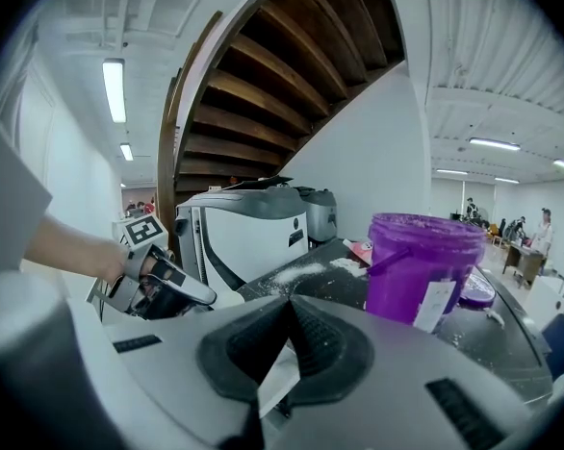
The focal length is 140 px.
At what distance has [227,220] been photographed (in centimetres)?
50.9

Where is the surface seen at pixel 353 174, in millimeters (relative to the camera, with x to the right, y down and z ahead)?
(719, -512, 1321)

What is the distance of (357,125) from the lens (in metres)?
1.179

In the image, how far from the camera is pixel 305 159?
163.1 centimetres

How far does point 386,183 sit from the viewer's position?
1.145 metres

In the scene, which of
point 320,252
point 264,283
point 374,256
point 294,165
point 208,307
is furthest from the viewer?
point 294,165

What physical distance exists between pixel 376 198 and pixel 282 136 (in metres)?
1.186

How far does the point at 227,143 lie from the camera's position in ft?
4.112

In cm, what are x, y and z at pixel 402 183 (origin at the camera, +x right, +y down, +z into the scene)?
(109.6, -38.5, 105.4)

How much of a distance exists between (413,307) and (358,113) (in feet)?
5.598

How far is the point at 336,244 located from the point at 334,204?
31.69 inches

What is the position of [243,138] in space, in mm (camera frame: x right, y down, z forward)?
(-382, -829, 1263)

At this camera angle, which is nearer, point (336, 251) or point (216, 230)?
point (336, 251)

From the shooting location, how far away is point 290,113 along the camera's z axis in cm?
118.0

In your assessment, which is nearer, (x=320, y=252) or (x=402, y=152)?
(x=320, y=252)

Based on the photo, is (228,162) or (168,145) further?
(228,162)

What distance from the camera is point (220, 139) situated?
1193mm

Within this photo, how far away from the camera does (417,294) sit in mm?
114

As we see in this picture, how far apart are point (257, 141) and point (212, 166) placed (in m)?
0.538

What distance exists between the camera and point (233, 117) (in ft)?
3.354

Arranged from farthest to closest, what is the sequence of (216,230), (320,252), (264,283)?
(216,230), (320,252), (264,283)

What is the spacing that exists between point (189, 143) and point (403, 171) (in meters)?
1.885

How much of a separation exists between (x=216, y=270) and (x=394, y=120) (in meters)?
1.807
